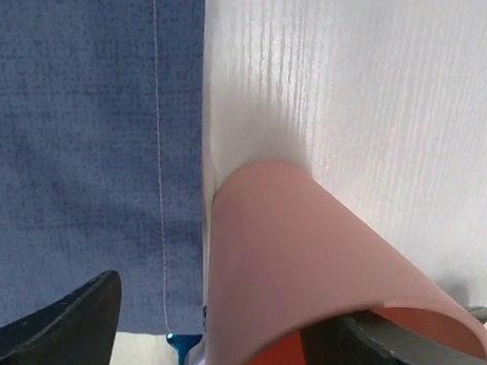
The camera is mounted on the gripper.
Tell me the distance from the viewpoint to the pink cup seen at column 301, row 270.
Roughly 11.5 centimeters

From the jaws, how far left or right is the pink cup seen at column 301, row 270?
Right 2.7 centimeters

